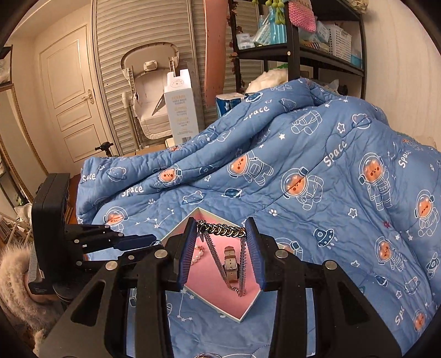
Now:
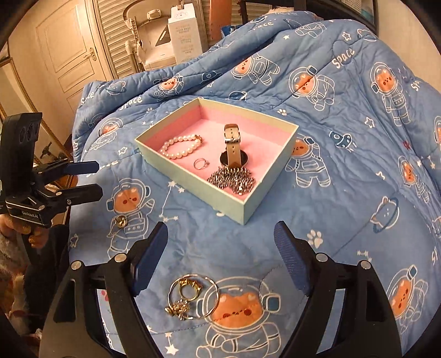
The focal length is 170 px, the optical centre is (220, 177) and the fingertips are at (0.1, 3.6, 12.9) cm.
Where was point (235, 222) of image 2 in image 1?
[233, 321]
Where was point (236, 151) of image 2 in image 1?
[233, 274]
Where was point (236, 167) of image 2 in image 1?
[234, 281]
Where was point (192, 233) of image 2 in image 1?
[204, 329]
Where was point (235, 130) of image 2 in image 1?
[233, 260]
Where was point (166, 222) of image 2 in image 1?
[183, 322]
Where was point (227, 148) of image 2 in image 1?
[226, 270]
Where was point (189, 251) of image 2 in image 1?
[203, 340]
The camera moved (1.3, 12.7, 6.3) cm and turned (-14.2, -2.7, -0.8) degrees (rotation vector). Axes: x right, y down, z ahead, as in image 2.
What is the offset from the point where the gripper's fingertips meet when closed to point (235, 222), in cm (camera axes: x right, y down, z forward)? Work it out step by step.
Same point in image 1: (233, 321)
Lens distortion: too large to triangulate
Depth by eye ≈ 18.7 cm
Right of the camera ≈ 1.7 cm
Down from the camera ≈ 5.1 cm
From the fingertips = (right, down, depth) − fingertips = (1.7, 5.1, 18.7) − (0.1, 3.6, 12.9) = (1.6, 1.5, 5.8) cm
Would closing now pinch that exact spot? no
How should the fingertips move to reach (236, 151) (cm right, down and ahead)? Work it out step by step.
Same point in image 1: (233, 274)
Lens distortion: too large to triangulate
Depth by eye ≈ 20.9 cm
Right of the camera = (x − centre x) × depth / focal length = (236 − 220) × 20.9 / 170 = 2.0 cm
Down from the camera = (y − centre y) × depth / focal length = (151 − 177) × 20.9 / 170 = -3.2 cm
From the fingertips = (right, down, depth) − fingertips = (2.0, -3.2, 20.9) − (0.1, 3.6, 12.9) = (1.9, -6.8, 8.0) cm
Would closing now pinch that exact spot? no
